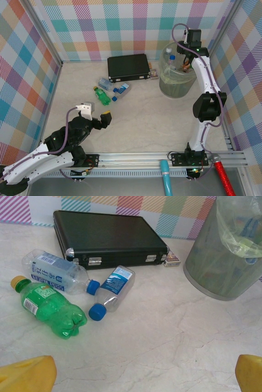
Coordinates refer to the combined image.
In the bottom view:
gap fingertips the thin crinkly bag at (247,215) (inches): 16.1
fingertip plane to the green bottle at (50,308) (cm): 20.1
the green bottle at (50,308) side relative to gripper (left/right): left
